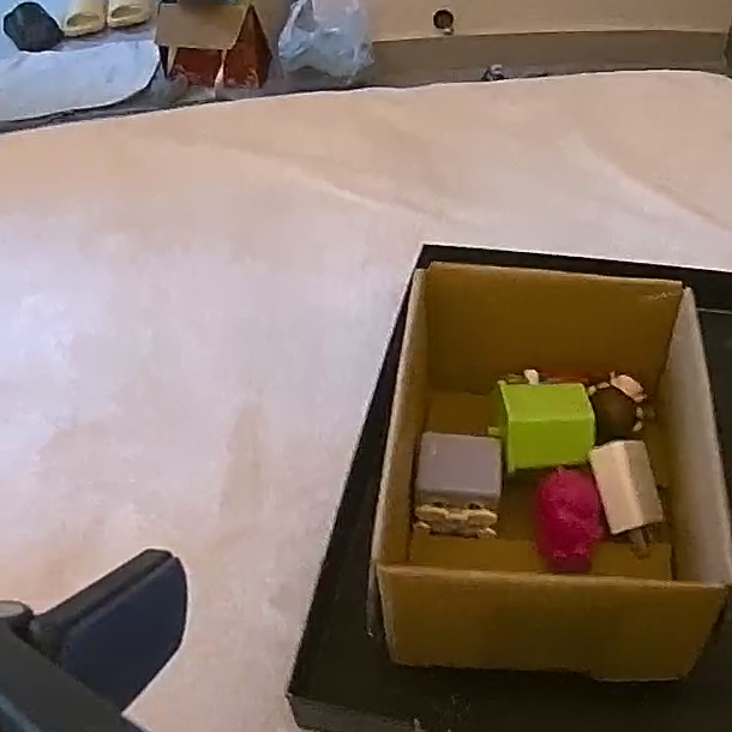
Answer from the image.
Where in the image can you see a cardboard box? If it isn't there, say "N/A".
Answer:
[551, 612]
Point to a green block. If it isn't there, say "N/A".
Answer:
[547, 426]
